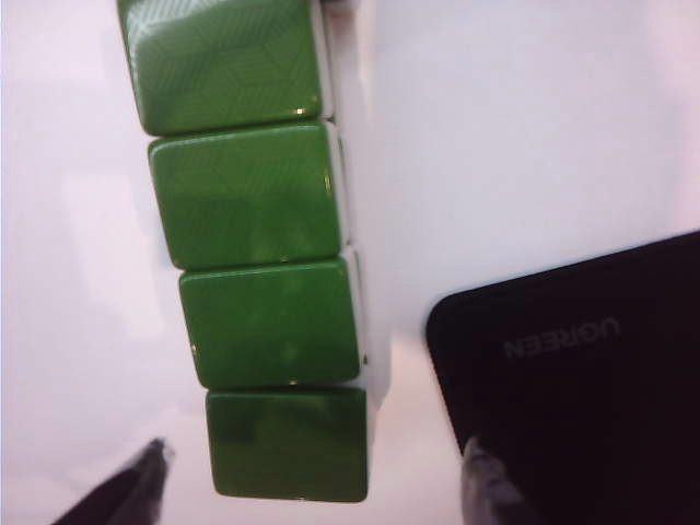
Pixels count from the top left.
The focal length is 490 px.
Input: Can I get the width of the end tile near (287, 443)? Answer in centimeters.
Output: Just about 4.2 cm.
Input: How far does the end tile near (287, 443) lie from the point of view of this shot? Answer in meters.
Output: Approximately 0.133 m.
